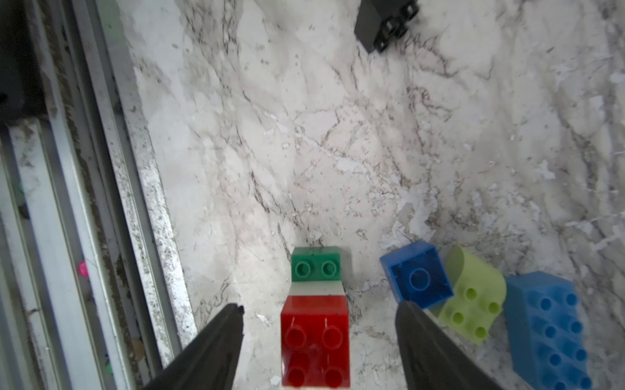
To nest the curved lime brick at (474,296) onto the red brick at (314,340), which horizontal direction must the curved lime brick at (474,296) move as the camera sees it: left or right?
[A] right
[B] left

B

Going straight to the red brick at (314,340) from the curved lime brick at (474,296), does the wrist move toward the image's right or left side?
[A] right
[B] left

B

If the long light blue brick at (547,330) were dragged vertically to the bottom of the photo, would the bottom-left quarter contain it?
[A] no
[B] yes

A

